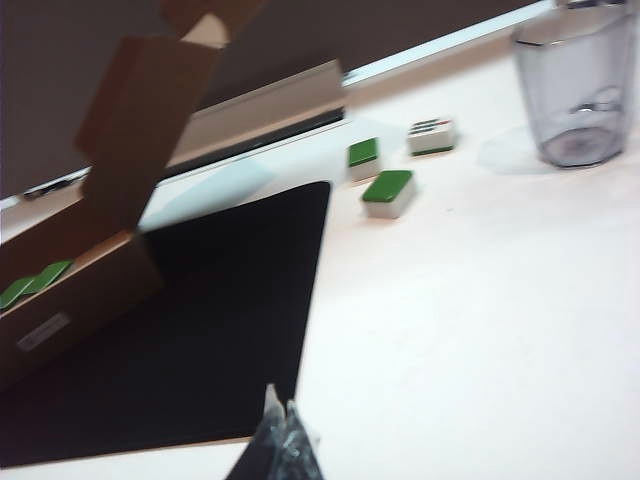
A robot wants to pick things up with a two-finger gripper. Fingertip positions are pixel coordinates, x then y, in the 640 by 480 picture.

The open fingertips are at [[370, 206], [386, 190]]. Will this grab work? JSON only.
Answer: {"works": false, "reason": "too_narrow"}

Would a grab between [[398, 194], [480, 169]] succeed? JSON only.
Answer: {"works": false, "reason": "finger_hits_object"}

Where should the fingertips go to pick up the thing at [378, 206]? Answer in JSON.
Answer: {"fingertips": [[353, 207], [433, 189]]}

